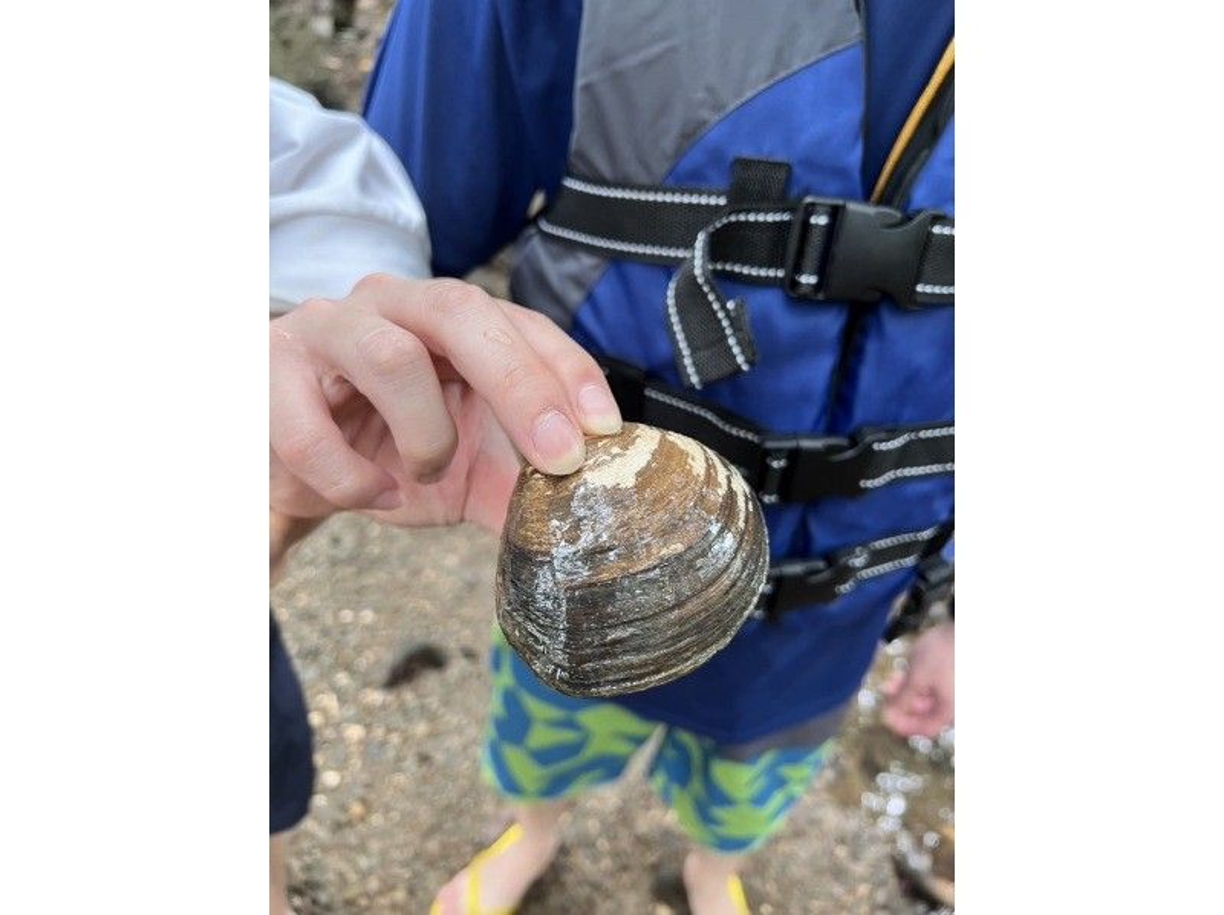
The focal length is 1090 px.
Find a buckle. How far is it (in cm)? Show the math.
Pixel: (860, 253)
Edges: (787, 253), (924, 248)
Span in pixels = √((924 − 787)² + (253 − 248)²) = 137 px
Physical span ≈ 7.3 cm
Depth = focal length × physical span ÷ span in pixels = 1090 × 7.3 ÷ 137 = 58.1 cm
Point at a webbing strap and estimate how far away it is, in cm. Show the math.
Pixel: (755, 256)
Edges: (540, 228), (953, 268)
Span in pixels = √((953 − 540)² + (268 − 228)²) = 415 px
Physical span ≈ 22.2 cm
Depth = focal length × physical span ÷ span in pixels = 1090 × 22.2 ÷ 415 = 58.3 cm
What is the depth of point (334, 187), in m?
0.634
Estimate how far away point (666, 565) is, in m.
0.478
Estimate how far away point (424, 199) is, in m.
0.682
